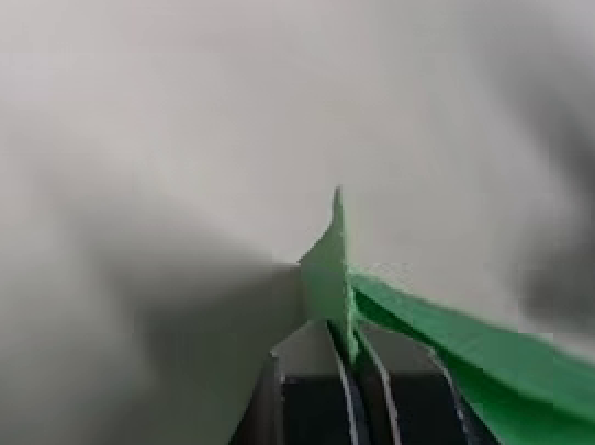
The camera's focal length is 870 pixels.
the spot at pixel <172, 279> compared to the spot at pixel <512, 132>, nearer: the spot at pixel <172, 279>
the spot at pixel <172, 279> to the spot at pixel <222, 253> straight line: 11 millimetres
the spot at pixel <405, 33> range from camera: 193 millimetres
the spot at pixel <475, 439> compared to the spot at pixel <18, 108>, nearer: the spot at pixel <475, 439>
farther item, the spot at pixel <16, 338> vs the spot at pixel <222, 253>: the spot at pixel <222, 253>
